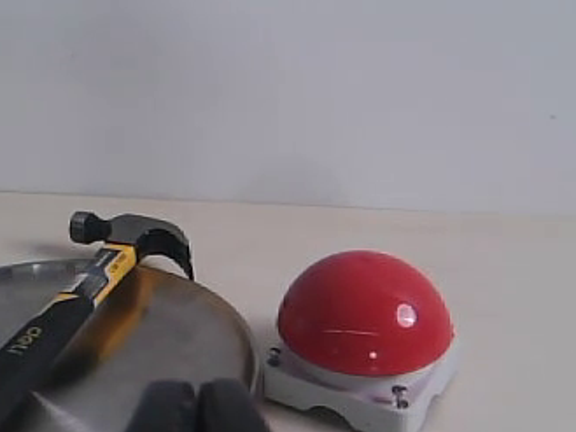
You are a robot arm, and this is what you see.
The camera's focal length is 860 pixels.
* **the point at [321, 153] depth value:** 28.2 inches
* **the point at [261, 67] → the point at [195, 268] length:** 6.8 inches
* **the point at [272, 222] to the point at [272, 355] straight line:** 9.7 inches
